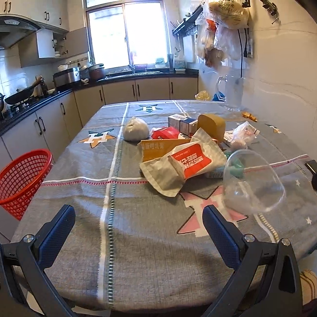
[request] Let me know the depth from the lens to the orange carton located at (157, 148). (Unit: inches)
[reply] 9.0 inches
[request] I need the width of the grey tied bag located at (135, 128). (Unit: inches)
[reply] 2.4 inches
